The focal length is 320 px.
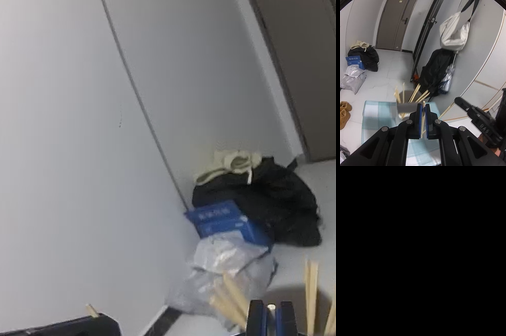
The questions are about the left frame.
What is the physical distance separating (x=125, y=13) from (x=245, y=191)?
42.39 inches

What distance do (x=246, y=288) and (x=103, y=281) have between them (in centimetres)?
56.0

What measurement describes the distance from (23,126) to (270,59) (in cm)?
199.1

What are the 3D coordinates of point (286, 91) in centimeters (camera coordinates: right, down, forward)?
(92.3, -65.2, 241.3)

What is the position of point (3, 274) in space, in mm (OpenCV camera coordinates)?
(-568, 300, 901)

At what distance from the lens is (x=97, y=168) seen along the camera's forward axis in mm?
1238

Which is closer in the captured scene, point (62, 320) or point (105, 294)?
point (62, 320)

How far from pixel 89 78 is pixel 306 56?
1.733 meters

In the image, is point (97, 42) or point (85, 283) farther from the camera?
point (97, 42)

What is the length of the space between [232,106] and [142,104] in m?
0.752

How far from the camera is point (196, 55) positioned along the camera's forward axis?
5.987ft

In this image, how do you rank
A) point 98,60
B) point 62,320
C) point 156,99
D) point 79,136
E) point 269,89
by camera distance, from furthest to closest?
1. point 269,89
2. point 156,99
3. point 98,60
4. point 79,136
5. point 62,320

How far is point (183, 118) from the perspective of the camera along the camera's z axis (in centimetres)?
164.7

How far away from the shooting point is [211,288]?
3.856 feet

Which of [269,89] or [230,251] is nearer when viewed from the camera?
[230,251]

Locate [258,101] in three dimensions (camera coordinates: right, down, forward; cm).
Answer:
(64.6, -50.8, 226.8)

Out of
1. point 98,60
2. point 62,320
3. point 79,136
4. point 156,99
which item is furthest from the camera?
point 156,99

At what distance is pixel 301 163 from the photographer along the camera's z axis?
252.6 centimetres

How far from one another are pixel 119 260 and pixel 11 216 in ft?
1.550

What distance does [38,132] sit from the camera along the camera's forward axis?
3.581 feet

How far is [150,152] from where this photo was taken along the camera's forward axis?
4.727 feet

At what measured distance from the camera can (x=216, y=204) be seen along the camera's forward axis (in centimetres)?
137.6

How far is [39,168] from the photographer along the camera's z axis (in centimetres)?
107.1
